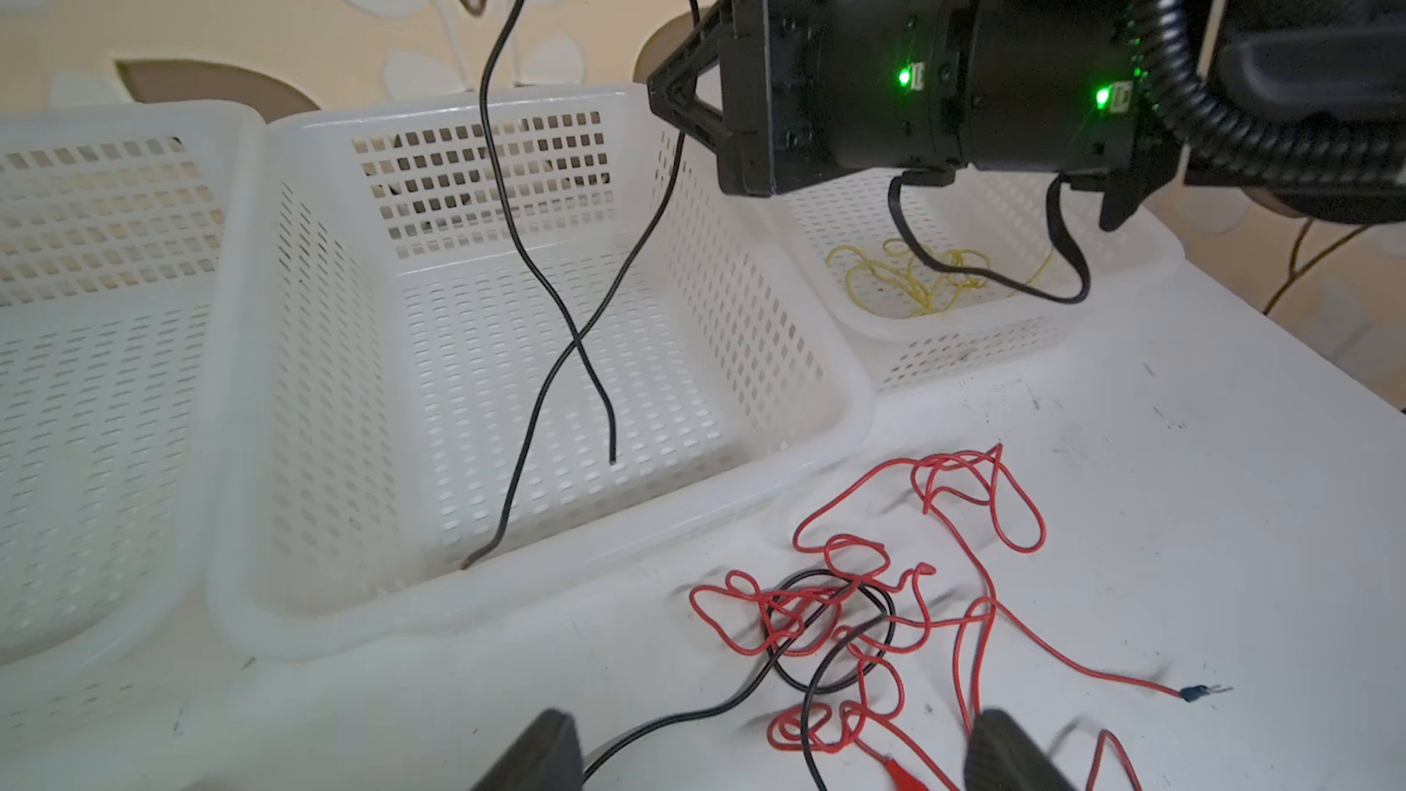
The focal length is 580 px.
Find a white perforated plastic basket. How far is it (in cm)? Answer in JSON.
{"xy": [99, 199], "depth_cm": 35.0}
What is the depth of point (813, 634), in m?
0.311
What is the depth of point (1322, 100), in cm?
11.8
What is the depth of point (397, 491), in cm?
31.3
